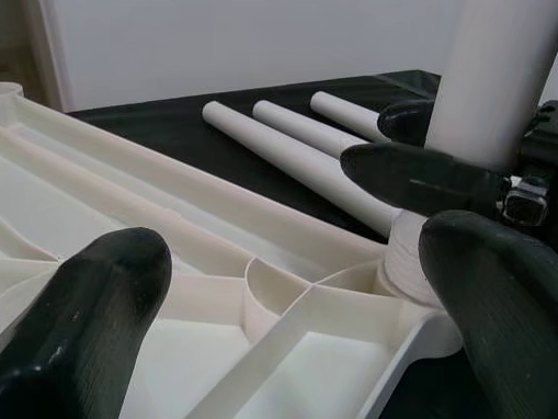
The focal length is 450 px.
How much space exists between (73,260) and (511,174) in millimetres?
150

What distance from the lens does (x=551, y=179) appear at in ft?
0.502

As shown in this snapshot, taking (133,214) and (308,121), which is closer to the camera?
(133,214)

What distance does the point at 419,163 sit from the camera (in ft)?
0.550

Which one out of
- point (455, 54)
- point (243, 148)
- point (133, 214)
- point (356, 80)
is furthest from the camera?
point (356, 80)

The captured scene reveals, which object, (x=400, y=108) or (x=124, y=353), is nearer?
(x=124, y=353)

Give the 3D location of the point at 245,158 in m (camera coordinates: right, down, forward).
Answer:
(-0.035, -0.052, 0.457)

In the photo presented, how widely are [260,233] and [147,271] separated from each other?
0.212 m

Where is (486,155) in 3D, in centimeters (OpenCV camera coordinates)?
(7.4, -2.0, 16.4)

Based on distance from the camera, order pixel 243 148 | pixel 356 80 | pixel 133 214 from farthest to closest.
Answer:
pixel 356 80 > pixel 243 148 > pixel 133 214

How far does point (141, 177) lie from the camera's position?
348mm

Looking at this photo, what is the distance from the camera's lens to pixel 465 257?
88 mm

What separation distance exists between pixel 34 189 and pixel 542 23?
324 millimetres

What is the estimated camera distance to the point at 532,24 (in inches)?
5.87

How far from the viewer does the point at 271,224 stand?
0.288 meters

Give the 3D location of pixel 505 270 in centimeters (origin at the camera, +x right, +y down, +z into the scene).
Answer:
(3.7, 1.0, 7.5)

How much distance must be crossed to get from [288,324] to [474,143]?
0.109 metres

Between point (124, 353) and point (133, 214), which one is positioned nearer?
point (124, 353)

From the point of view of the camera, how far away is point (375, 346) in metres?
0.215

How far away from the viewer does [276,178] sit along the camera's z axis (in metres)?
0.416

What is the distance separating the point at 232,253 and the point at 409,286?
9.7 centimetres

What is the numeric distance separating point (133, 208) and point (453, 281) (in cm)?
23.8

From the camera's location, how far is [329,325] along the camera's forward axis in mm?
218
